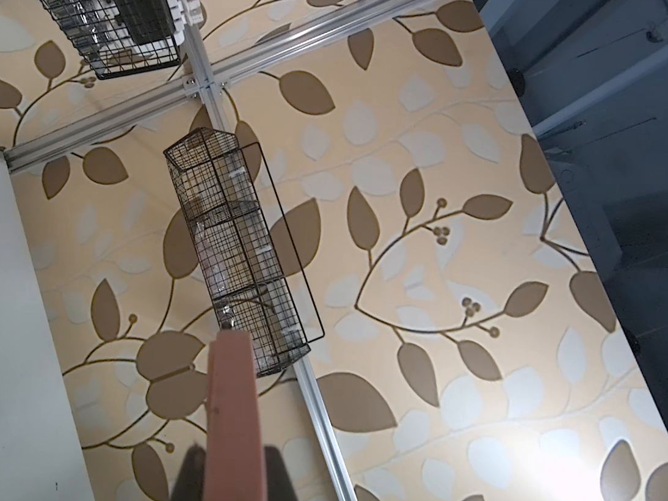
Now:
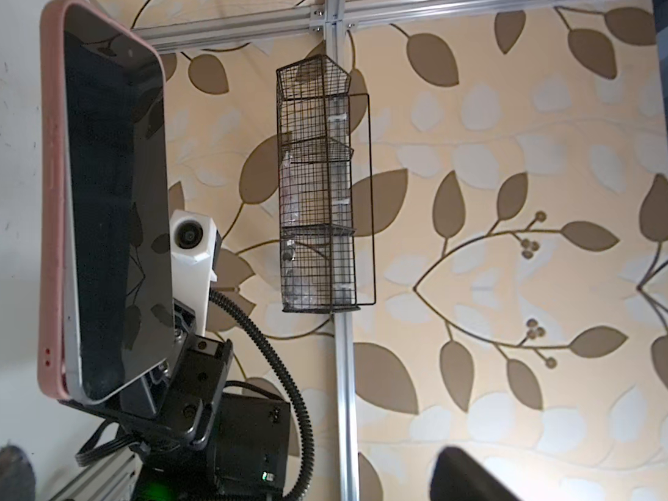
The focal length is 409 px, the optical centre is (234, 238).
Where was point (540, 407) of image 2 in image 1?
[498, 377]
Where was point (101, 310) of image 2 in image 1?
moved
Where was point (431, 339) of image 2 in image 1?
[385, 349]
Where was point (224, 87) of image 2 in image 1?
[123, 174]
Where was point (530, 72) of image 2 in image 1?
[391, 79]
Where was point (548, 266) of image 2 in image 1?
[462, 245]
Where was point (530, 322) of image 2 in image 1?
[465, 301]
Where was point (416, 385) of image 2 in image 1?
[386, 397]
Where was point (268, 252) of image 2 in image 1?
[210, 321]
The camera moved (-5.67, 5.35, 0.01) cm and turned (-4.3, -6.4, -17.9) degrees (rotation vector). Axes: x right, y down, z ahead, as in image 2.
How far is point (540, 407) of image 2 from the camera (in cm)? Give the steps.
Same point in image 1: (498, 377)
Lens distortion: small, but non-square pixels can throw off triangulation
Estimated depth: about 67.4 cm
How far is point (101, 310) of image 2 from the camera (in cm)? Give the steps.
Same point in image 1: it moved, so can't triangulate
Estimated depth: about 16.7 cm
